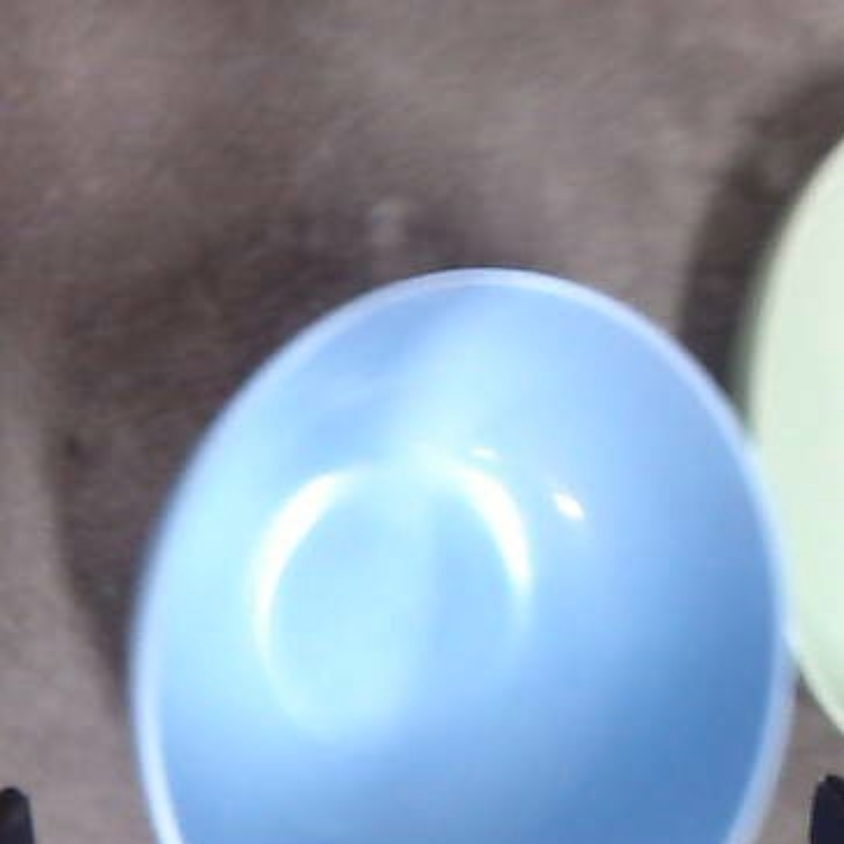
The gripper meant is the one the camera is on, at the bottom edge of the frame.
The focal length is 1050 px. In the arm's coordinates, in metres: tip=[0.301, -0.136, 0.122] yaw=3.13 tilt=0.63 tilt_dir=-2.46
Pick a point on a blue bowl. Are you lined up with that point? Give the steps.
Blue bowl: pixel (463, 668)
Going straight down, the gripper lands at: (221, 733)
Gap right in the picture ≈ 0.062 m
Gap up in the picture ≈ 0.009 m
Picture right, in the arm's axes = (cos(yaw), sin(yaw)) = (cos(3.13), sin(3.13)) = (-1.000, 0.012)
Picture up, in the arm's axes = (-sin(yaw), cos(yaw)) = (-0.012, -1.000)
Move = gap right · picture right + gap up · picture up = 0.062 · (-1.000, 0.012) + 0.009 · (-0.012, -1.000) = (-0.062, -0.008) m
Goal = tip + move = (0.301, -0.136) + (-0.062, -0.008) = (0.239, -0.144) m
Length of the move = √((-0.062)² + (-0.008)²) = 0.063 m
Lined up (within 0.02 m)? 0.063 ≥ 0.02, so no
